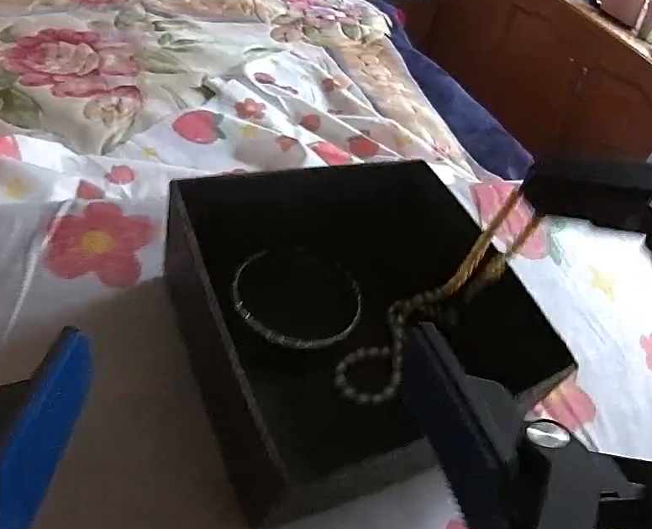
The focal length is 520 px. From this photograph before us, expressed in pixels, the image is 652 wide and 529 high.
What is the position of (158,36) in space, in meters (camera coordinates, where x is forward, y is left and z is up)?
(0.935, 0.334, 0.461)

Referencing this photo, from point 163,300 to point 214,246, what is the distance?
3.4 centimetres

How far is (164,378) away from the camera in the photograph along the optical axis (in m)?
0.197

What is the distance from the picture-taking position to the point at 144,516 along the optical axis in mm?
159

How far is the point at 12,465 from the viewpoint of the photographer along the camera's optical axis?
2.68 inches

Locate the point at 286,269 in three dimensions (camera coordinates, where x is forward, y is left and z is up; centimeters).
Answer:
(24.3, 1.8, -0.2)

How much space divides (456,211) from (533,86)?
1457 millimetres

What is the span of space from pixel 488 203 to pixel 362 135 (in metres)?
0.522

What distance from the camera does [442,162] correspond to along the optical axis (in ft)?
2.553

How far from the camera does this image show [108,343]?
199mm

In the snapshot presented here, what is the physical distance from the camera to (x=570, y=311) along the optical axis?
0.964ft

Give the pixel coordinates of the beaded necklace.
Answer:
[398,317]

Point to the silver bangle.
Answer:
(297,310)

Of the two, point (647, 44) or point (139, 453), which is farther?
point (647, 44)

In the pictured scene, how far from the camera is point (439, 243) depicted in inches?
9.61

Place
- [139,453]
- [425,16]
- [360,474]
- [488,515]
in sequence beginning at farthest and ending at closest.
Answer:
[425,16]
[139,453]
[360,474]
[488,515]

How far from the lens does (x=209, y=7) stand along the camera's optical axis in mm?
1084

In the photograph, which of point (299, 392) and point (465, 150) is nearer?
point (299, 392)

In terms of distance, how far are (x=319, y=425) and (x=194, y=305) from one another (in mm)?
72
